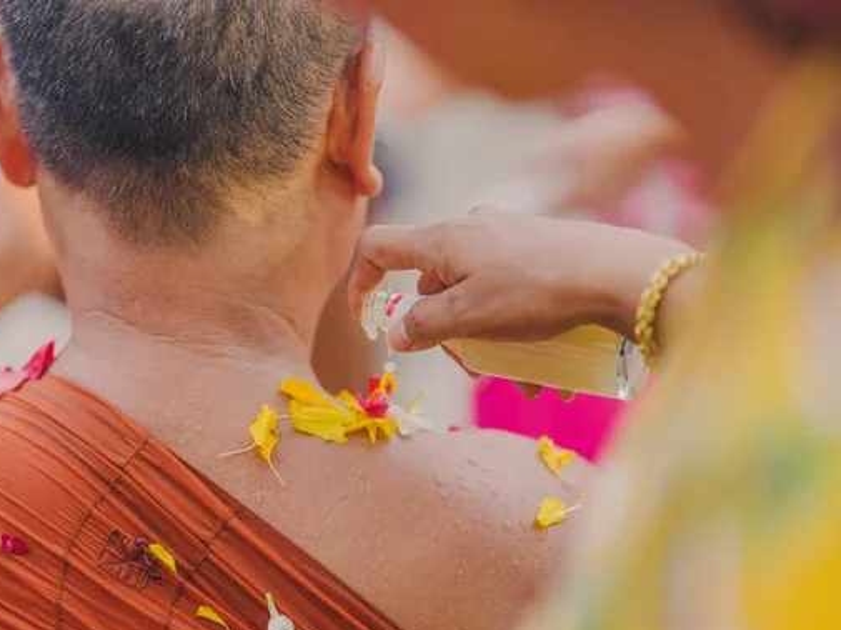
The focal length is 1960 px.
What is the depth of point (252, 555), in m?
1.094
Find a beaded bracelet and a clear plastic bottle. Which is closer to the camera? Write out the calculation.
Beaded bracelet: at (655, 302), depth: about 86.1 cm
Clear plastic bottle: at (535, 362), depth: about 105.8 cm
Compare the depths: 86.1 < 105.8
Closer: beaded bracelet
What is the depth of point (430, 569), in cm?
112.3
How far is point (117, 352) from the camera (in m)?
1.156
